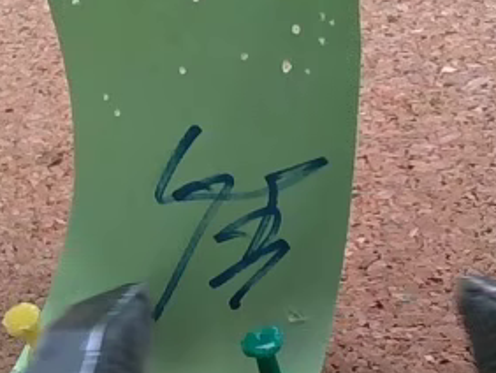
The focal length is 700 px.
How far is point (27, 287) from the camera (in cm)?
13.2
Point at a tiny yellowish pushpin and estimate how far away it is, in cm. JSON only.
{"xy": [20, 321], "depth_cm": 11.3}
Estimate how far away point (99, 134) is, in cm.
11.9
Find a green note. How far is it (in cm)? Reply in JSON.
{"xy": [217, 81], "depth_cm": 11.0}
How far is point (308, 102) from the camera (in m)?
0.107
